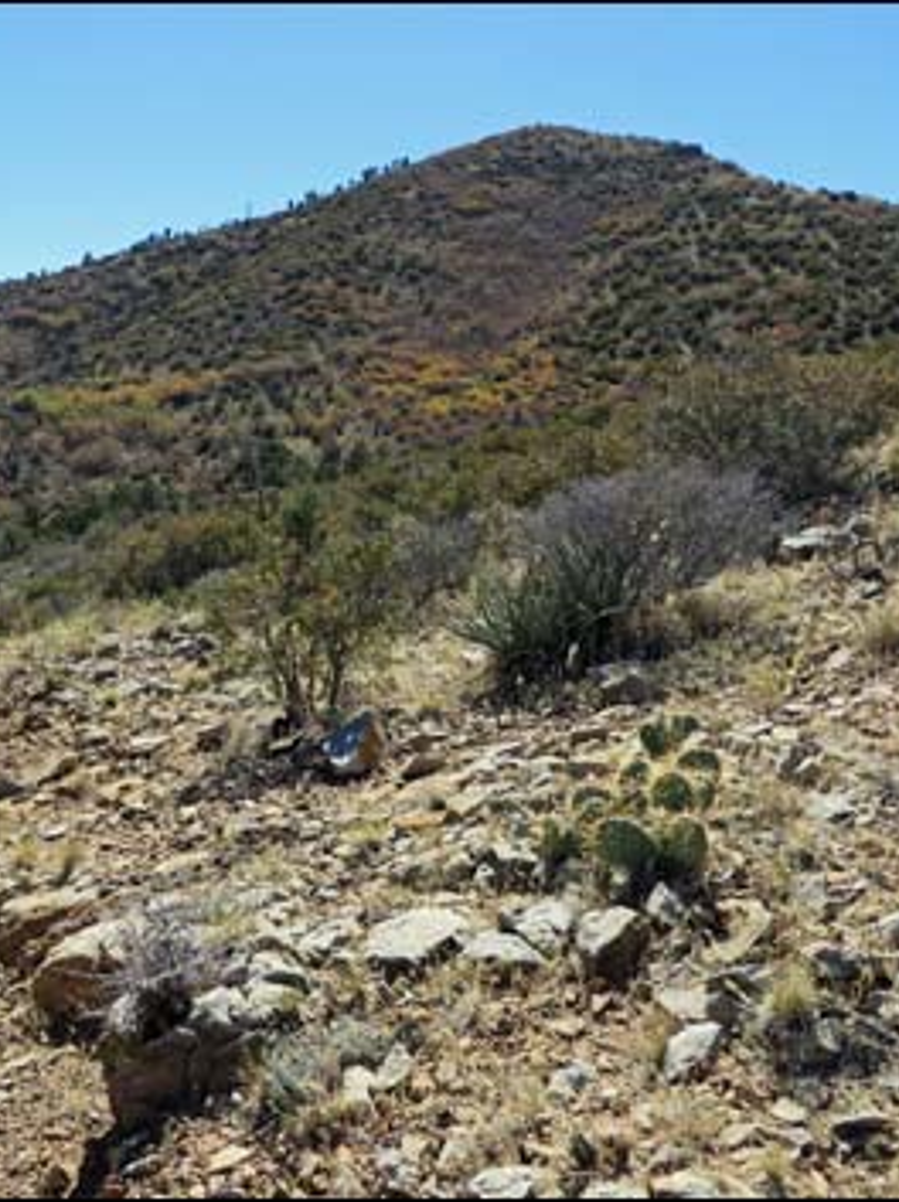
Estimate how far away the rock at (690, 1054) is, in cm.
402.0
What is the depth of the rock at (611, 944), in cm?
460.2
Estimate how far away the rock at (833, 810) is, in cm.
535.4
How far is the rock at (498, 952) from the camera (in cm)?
473.4
